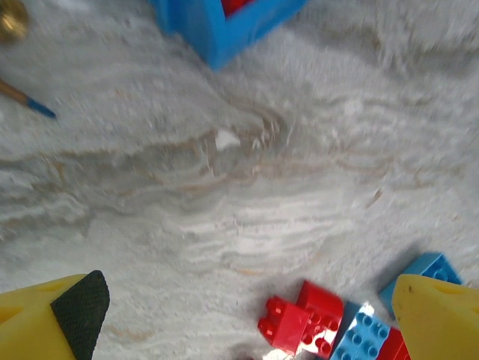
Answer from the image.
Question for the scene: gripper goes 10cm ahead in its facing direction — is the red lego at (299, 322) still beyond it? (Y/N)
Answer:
N.
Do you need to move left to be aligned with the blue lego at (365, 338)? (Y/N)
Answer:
N.
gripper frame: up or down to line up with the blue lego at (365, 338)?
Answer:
down
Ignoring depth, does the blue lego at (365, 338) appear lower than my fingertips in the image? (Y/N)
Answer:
Y.
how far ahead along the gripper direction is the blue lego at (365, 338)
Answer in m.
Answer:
0.085
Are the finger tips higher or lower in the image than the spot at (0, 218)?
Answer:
Lower.
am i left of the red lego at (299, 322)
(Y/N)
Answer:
Y.
